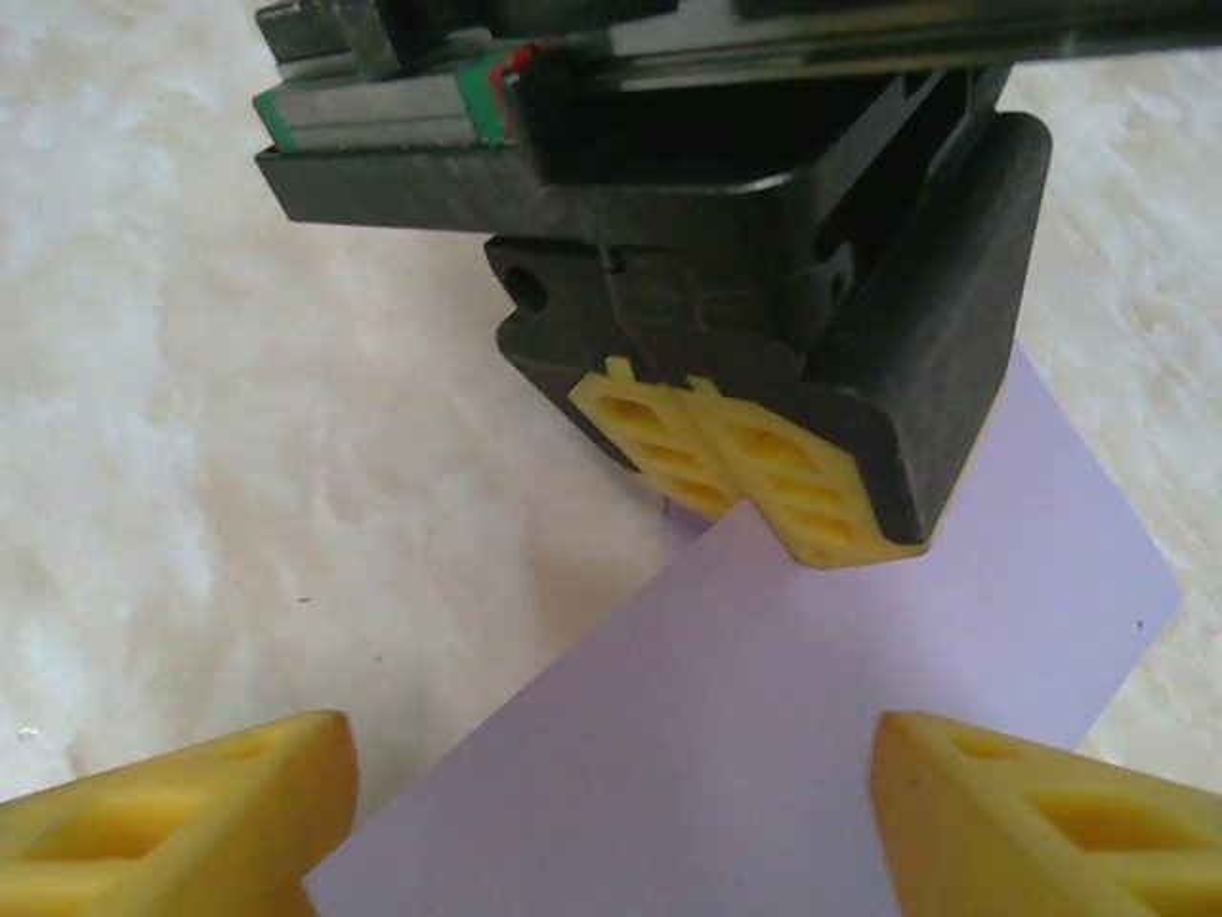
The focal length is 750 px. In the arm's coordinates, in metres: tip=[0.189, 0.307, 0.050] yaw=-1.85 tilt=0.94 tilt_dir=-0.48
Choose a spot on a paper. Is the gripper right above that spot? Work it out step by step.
Paper: at (676, 772)
Where the gripper would land: (548, 776)
Offset right in the picture ≈ 0.019 m
Offset up in the picture ≈ 0.000 m
Picture right, in the arm's axes = (cos(yaw), sin(yaw)) = (cos(-1.85), sin(-1.85)) = (-0.276, -0.961)
Picture up, in the arm's axes = (-sin(yaw), cos(yaw)) = (0.961, -0.276)
Move = offset right · picture right + offset up · picture up = 0.019 · (-0.276, -0.961) + 0.000 · (0.961, -0.276) = (-0.005, -0.018) m
Target = tip + move = (0.189, 0.307) + (-0.005, -0.018) = (0.184, 0.289) m
Length of the move = √((-0.005)² + (-0.018)²) = 0.019 m
Lined up (within 0.02 m)? 0.019 < 0.02, so yes
